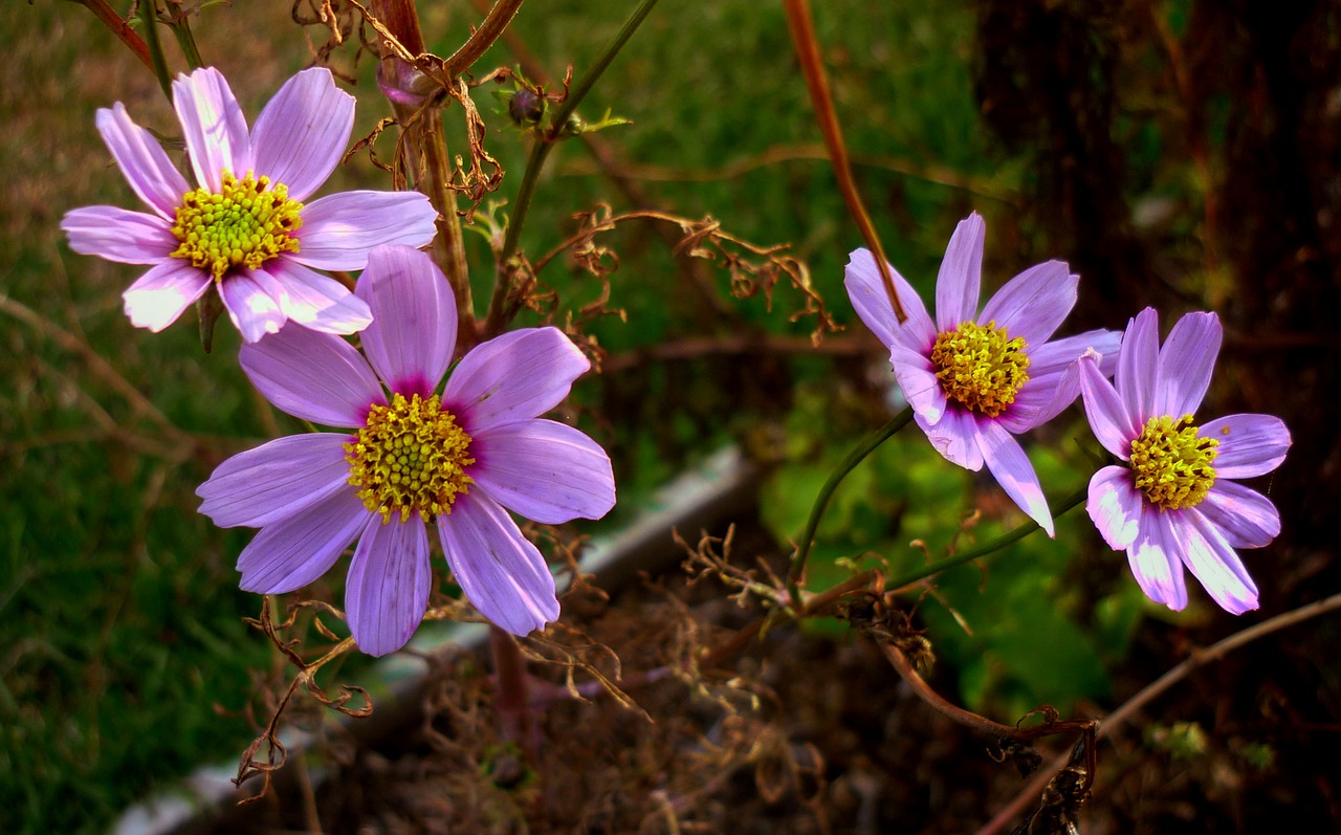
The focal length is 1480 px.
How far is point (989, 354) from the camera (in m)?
0.278
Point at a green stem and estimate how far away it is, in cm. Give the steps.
Position in the image: (987, 547)
Edge pixels: (888, 587), (1086, 493)
Size in the image = √((1086 - 888)² + (587 - 493)²) = 219 px
Actual size ≈ 3.9 cm
Depth = focal length × actual size / size in the image = 1480 × 3.9 / 219 = 26.4 cm
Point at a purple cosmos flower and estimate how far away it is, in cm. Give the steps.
Position in the image: (413, 460)
Edge pixels: (196, 492), (590, 440)
Size in the image = √((590 - 196)² + (492 - 440)²) = 397 px
Actual size ≈ 6.8 cm
Depth = focal length × actual size / size in the image = 1480 × 6.8 / 397 = 25.4 cm
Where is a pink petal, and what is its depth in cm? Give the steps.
Position in the image: (276, 480)
Edge pixels: (200, 508), (344, 455)
Size in the image = √((344 - 200)² + (508 - 455)²) = 153 px
Actual size ≈ 2.6 cm
Depth = focal length × actual size / size in the image = 1480 × 2.6 / 153 = 25.2 cm
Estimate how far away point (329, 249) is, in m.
0.245
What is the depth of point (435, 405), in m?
0.259
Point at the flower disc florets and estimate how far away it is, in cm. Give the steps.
Position in the image: (236, 224)
Edge pixels: (176, 238), (301, 210)
Size in the image = √((301 - 176)² + (238 - 210)²) = 128 px
Actual size ≈ 2.1 cm
Depth = focal length × actual size / size in the image = 1480 × 2.1 / 128 = 24.3 cm
